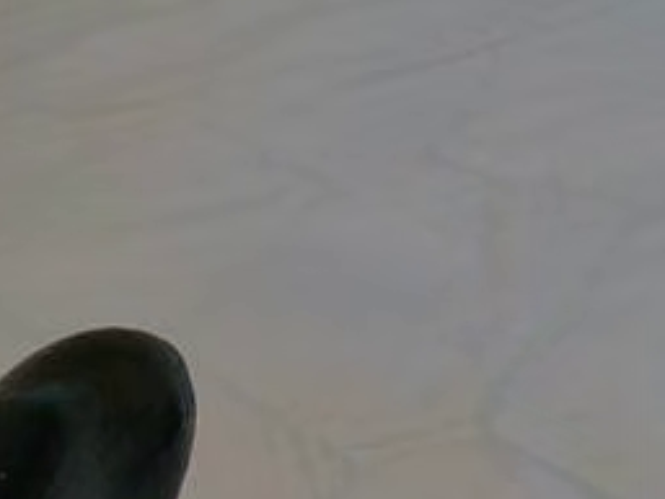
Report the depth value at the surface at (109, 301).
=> 37.1 centimeters
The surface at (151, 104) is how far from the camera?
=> 45.1 centimeters
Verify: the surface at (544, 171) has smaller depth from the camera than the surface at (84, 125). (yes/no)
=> yes
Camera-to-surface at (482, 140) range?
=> 36.1 centimeters
